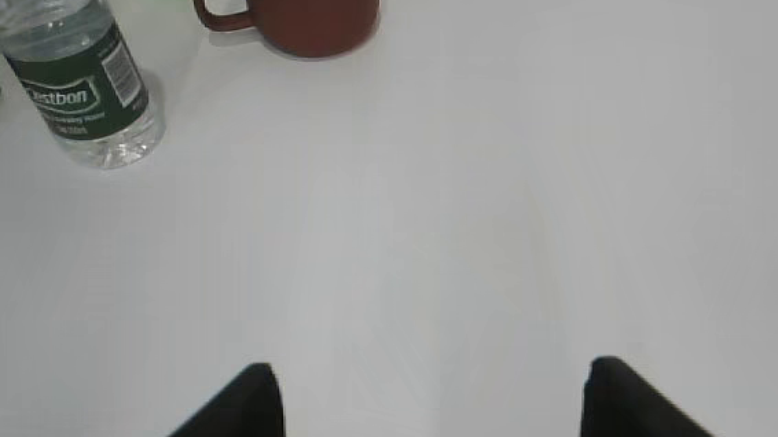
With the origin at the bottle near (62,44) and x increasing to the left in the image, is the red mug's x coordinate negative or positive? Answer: Negative.
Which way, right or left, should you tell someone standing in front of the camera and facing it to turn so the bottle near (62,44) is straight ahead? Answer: Right.
